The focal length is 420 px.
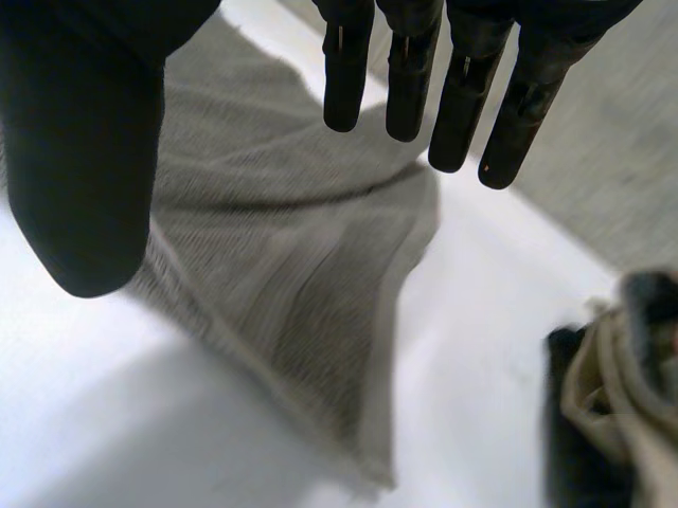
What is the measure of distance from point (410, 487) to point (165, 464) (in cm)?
11.4

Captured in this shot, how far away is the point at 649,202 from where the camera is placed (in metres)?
0.546

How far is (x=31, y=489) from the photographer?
13.5 cm

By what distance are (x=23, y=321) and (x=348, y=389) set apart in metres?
0.152

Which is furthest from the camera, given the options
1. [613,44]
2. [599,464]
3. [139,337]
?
[613,44]

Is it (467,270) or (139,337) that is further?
(467,270)

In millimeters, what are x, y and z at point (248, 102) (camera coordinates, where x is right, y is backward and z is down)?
(-80, -383, -137)

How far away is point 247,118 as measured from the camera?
1.204 ft

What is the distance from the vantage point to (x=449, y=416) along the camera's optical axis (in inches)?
9.59

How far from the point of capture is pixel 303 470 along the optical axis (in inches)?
7.15

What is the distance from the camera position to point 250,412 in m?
0.189

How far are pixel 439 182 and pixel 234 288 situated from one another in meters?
0.317

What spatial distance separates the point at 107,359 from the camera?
17.6 centimetres

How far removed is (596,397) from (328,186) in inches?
9.31

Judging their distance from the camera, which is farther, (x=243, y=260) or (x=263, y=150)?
(x=263, y=150)

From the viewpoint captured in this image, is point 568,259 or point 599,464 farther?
point 568,259

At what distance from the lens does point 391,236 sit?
0.349m

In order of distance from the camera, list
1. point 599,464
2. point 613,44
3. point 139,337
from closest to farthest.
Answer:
point 139,337 < point 599,464 < point 613,44

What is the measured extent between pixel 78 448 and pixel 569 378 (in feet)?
0.888

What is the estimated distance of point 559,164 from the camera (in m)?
0.589

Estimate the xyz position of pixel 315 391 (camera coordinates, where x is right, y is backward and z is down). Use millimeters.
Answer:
(-10, -213, 72)

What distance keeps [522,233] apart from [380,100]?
282 millimetres

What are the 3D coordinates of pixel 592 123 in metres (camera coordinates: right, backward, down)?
(0.344, -0.552, -0.170)
